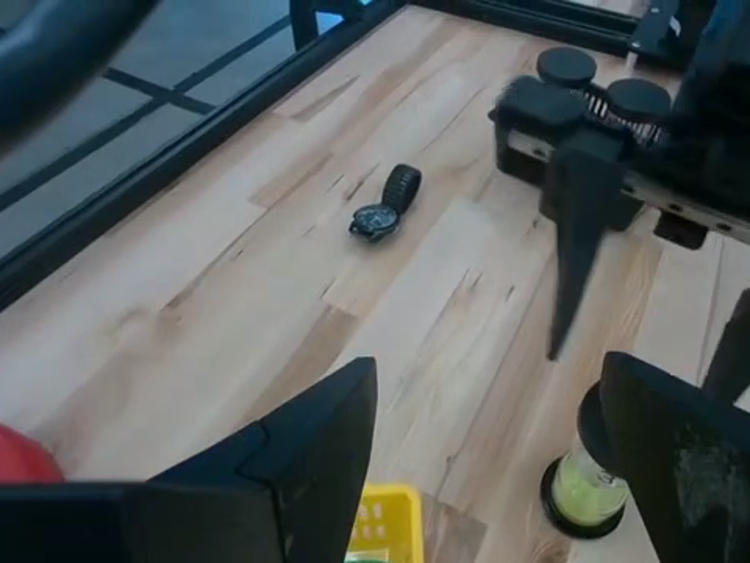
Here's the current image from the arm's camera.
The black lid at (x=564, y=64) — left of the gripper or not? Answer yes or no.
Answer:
no
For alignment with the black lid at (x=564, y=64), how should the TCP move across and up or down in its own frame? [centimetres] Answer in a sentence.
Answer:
Move the gripper 7.8 centimetres right and 8.3 centimetres up.
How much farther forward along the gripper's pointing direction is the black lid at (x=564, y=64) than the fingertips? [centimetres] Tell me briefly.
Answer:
Around 32.8 centimetres forward.
